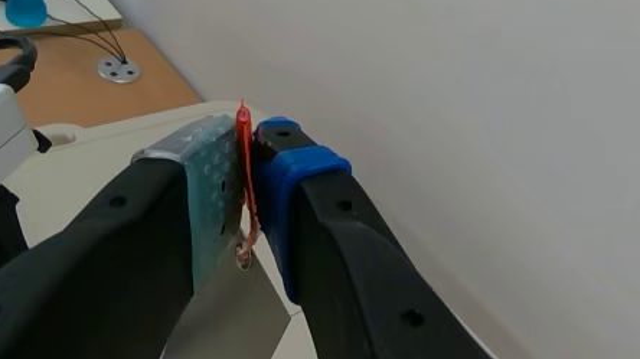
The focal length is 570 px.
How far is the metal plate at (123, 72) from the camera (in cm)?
98.5
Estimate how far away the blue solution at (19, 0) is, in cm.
93.4
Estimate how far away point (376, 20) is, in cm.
68.8
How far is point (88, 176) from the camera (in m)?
0.528
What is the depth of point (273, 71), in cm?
85.0
